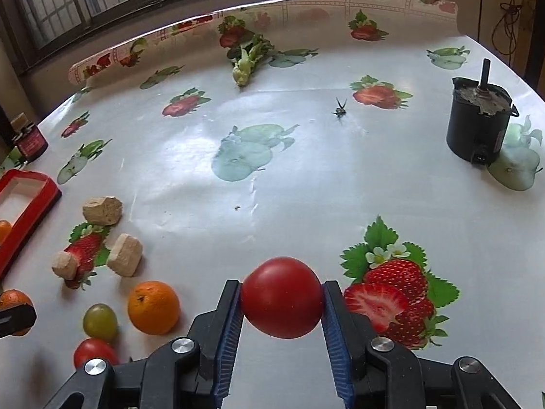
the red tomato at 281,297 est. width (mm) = 30
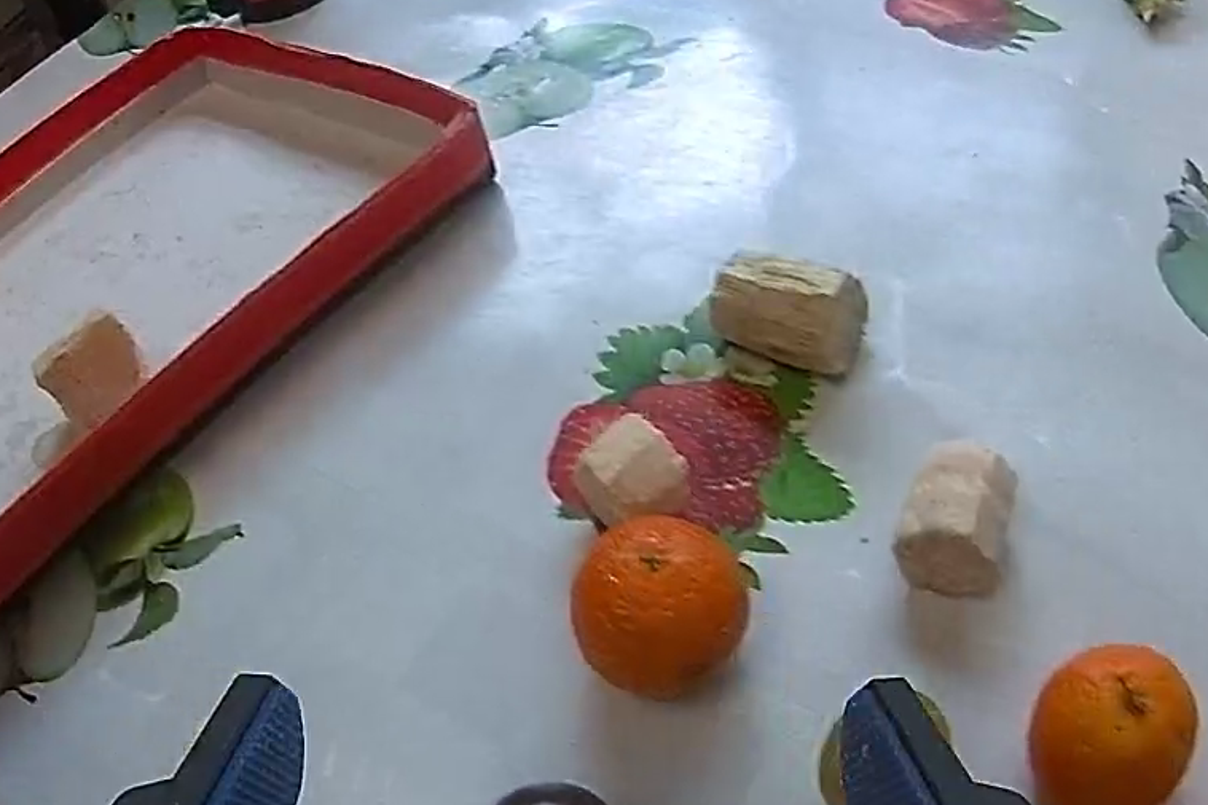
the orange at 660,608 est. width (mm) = 34
